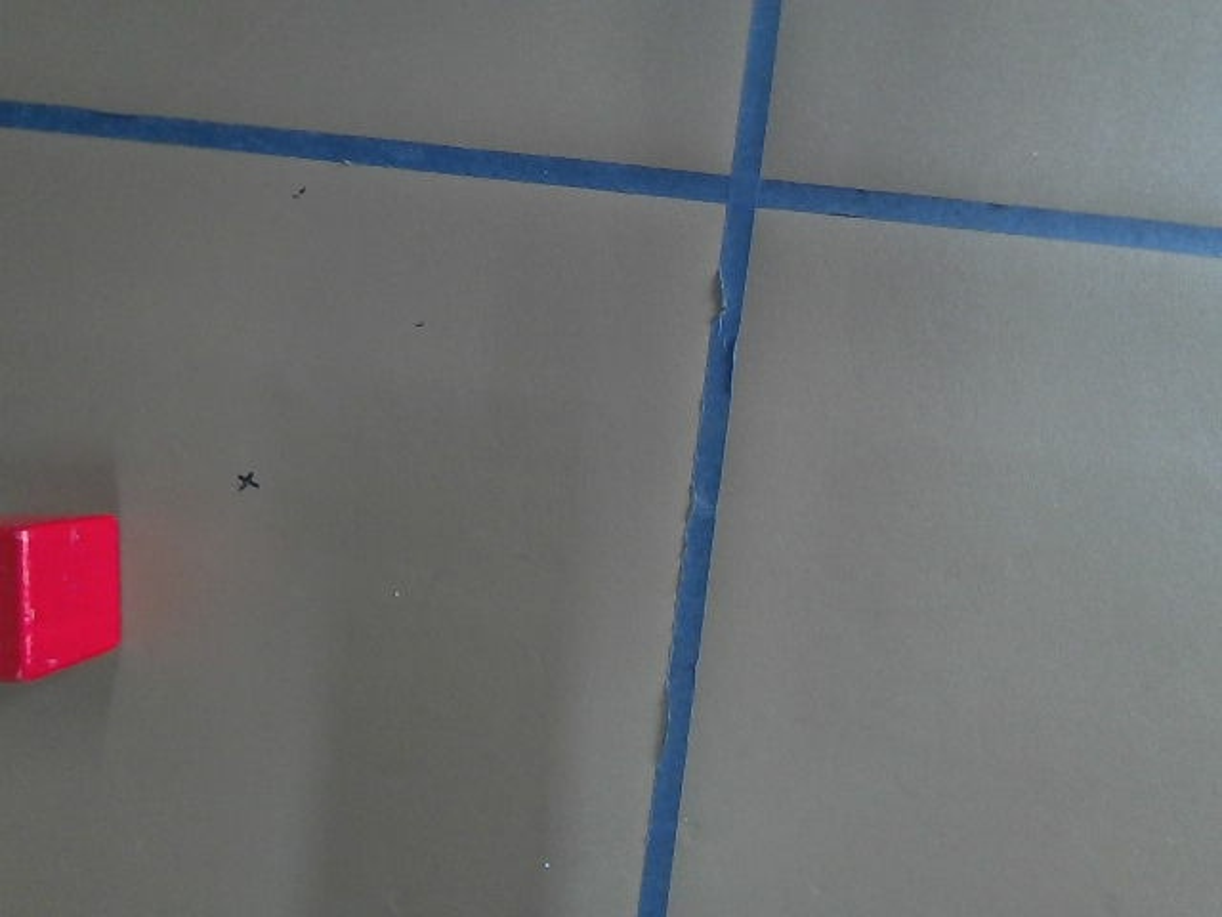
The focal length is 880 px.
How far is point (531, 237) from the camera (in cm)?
32.0
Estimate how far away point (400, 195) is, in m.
0.322
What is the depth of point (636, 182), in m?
0.318
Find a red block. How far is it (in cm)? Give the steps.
Pixel: (60, 598)
Endpoints: (61, 518), (61, 671)
Span in pixels = 671 - 518 = 153 px
Actual span ≈ 5.1 cm
Distance from the camera = focal length × actual span / span in pixels = 880 × 5.1 / 153 = 29.3 cm
